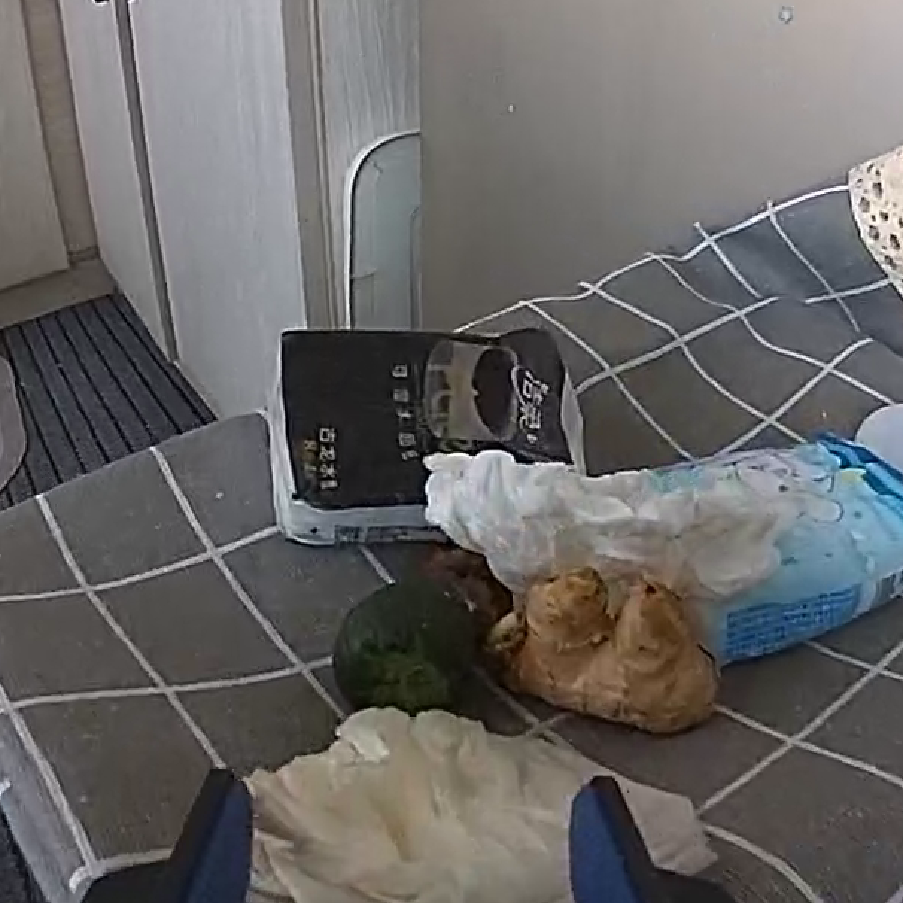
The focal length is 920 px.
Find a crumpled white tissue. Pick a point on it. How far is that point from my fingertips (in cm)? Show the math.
Where the fingertips would meet: at (403, 803), depth ~ 13.1 cm
Crumpled white tissue: at (564, 510), depth ~ 17.8 cm
Ahead = object depth - fingertip depth = 17.8 - 13.1 = 4.7 cm
Right of the fingertips ~ 3.1 cm
Down from the fingertips ~ -4.5 cm
Straight-line distance = sqrt(ahead**2 + right**2 + down**2) = sqrt(4.7**2 + 3.1**2 + (-4.5)**2) = 7.2 cm
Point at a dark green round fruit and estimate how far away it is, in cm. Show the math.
Pixel: (407, 654)
Opposite edges: (336, 639), (482, 646)
Size in pixels = sqrt((482 - 336)**2 + (646 - 639)**2) = 146 px
Actual size ~ 2.9 cm
Distance from the camera = focal length * actual size / size in pixels = 920 * 2.9 / 146 = 18.3 cm
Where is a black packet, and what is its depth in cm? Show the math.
Pixel: (414, 435)
Opposite edges: (271, 440), (580, 422)
Size in pixels = sqrt((580 - 271)**2 + (440 - 422)**2) = 310 px
Actual size ~ 7.8 cm
Distance from the camera = focal length * actual size / size in pixels = 920 * 7.8 / 310 = 23.1 cm
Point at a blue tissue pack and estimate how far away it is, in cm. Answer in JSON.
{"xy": [832, 547], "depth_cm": 18.9}
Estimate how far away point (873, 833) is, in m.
0.140
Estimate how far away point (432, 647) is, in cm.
17.6
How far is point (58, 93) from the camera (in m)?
1.177
